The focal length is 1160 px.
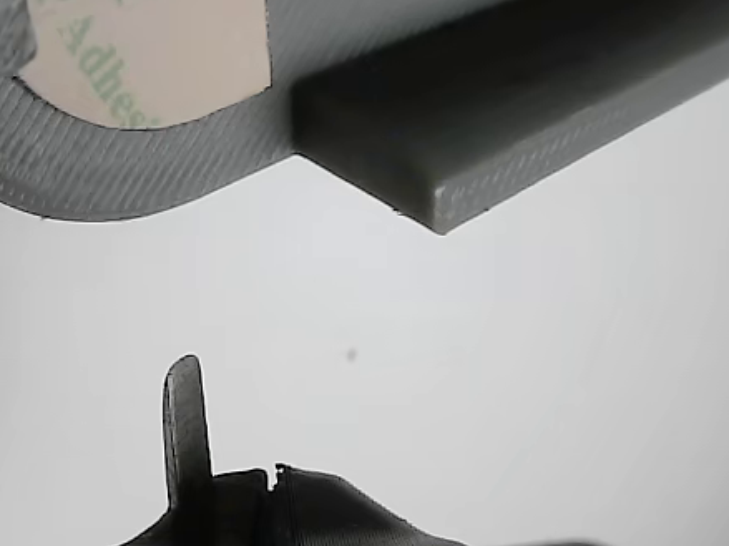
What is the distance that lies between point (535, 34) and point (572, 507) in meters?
0.255

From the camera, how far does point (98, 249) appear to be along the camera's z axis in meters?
0.177

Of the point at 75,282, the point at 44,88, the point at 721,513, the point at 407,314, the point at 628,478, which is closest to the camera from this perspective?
the point at 44,88

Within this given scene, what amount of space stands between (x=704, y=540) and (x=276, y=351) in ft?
1.143

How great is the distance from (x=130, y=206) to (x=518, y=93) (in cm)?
4.3

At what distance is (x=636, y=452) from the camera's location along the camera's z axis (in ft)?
1.245

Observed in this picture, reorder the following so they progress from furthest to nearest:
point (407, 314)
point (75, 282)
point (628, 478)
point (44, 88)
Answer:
point (628, 478) → point (407, 314) → point (75, 282) → point (44, 88)

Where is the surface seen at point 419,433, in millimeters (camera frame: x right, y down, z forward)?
(13, 38, 271)

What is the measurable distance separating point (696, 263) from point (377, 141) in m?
0.253

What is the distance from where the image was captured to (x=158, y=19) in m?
0.102

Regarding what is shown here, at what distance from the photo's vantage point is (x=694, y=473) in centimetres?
44.0

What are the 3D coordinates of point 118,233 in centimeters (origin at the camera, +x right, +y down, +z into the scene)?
(-3.9, -0.6, 17.9)

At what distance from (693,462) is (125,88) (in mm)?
372

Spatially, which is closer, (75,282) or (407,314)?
(75,282)

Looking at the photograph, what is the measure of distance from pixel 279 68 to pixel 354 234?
10.4 centimetres

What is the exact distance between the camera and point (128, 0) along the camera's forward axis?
0.325 ft

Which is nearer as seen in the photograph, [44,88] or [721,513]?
[44,88]

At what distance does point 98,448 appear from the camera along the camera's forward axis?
0.645 feet

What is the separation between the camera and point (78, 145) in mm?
103

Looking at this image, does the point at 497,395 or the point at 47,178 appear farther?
the point at 497,395

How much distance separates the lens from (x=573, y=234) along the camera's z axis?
281mm

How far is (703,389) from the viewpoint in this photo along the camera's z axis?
401 millimetres

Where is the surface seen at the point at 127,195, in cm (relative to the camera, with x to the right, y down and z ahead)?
(-2.3, -0.8, 11.0)
